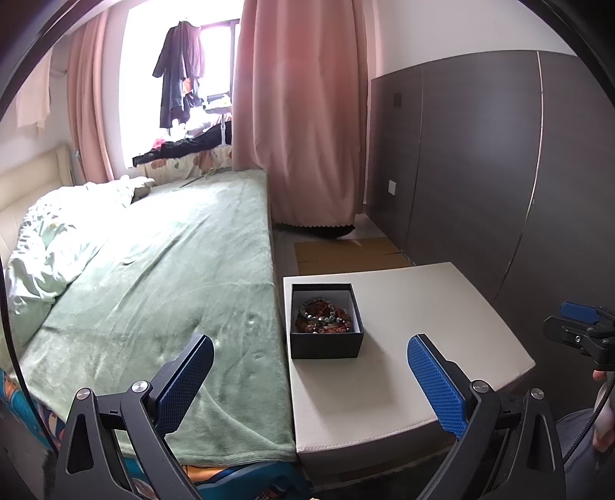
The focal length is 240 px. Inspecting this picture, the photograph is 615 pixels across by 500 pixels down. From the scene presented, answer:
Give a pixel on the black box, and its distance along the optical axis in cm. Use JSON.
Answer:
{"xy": [327, 342], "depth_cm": 31.5}

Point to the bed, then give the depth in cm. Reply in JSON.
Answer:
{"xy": [173, 269], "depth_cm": 54.1}

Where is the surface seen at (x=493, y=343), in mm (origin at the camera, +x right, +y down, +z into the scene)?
(342, 142, 323)

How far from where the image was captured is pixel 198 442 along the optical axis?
214mm

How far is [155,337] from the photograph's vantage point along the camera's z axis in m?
0.352

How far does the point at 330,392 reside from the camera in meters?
0.289

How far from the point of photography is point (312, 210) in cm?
152.1

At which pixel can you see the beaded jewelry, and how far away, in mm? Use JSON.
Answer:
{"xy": [325, 316], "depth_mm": 383}

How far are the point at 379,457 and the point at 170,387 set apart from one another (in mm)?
348

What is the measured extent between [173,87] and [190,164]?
0.762 meters

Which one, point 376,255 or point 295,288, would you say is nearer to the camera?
point 295,288

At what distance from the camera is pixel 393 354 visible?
339mm

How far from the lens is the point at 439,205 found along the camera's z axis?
1.002 m

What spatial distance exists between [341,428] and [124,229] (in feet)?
3.688

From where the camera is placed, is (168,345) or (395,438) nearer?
(395,438)

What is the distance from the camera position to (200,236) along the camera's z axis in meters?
0.696

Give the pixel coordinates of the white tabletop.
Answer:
(404, 346)

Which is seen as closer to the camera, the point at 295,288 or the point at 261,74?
the point at 295,288

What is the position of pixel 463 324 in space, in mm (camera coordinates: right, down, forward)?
(296, 109, 375)

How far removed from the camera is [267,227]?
29.76 inches

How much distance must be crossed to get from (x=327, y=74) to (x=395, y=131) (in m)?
0.577
